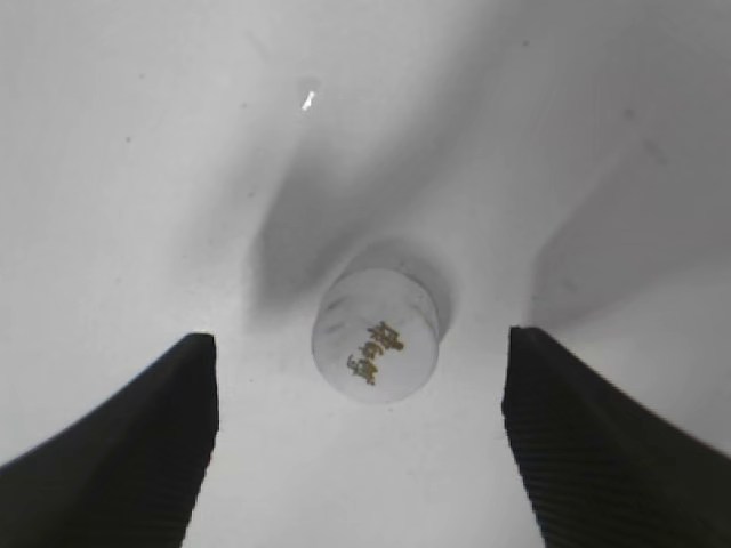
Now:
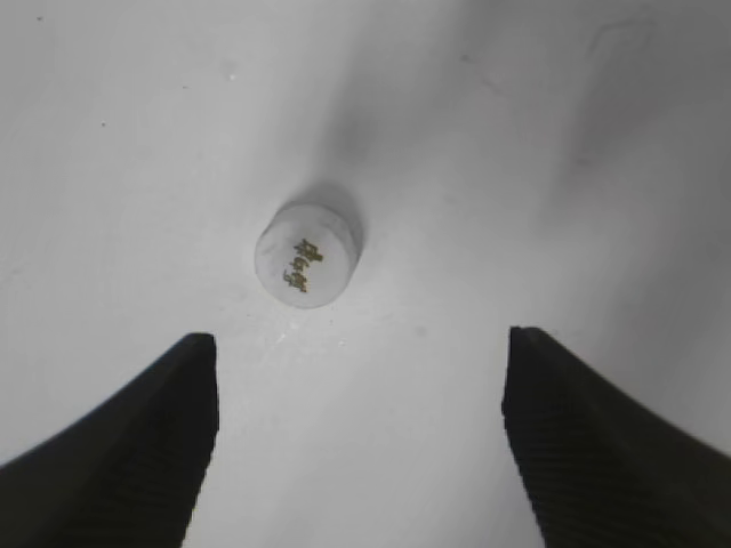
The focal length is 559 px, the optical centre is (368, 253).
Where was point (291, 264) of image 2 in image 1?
[361, 349]
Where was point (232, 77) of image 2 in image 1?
[310, 98]
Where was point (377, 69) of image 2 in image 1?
[507, 113]
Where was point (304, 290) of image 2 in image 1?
[372, 382]
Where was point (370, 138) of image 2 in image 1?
[481, 199]
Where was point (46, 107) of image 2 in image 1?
[55, 105]
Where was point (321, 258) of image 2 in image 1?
[401, 347]
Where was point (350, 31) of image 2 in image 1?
[480, 60]
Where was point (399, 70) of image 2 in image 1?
[536, 118]
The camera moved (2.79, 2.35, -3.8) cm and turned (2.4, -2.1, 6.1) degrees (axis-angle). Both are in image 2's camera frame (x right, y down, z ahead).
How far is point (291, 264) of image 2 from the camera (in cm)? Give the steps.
In image 1: (361, 349)
Lens distortion: small
Corrected for the turn = (361, 349) rotated by (-2.4, 2.1, -6.1) degrees = (393, 372)
Disparity in y = 372 - 264 = 108 px
Pixels from centre = 372 - 253 = 119 px
Depth = (focal length × move down - pixels from centre × move ahead) / disparity = (559 × 2.35 - 119 × (-3.8)) / 108 = (1313.65 - (-452.2)) / 108 = 1765.85 / 108 = 16.4 cm
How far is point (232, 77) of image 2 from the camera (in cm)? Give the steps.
In image 1: (310, 98)
Lens distortion: small
Corrected for the turn = (310, 98) rotated by (-2.4, 2.1, -6.1) degrees = (316, 129)
Disparity in x = 316 - 232 = 84 px
Pixels from centre = 316 - 368 = -52 px
Depth = (focal length × move right - pixels from centre × move ahead) / disparity = (559 × 2.79 - (-52) × (-3.8)) / 84 = (1559.61 - 197.6) / 84 = 1362.01 / 84 = 16.2 cm
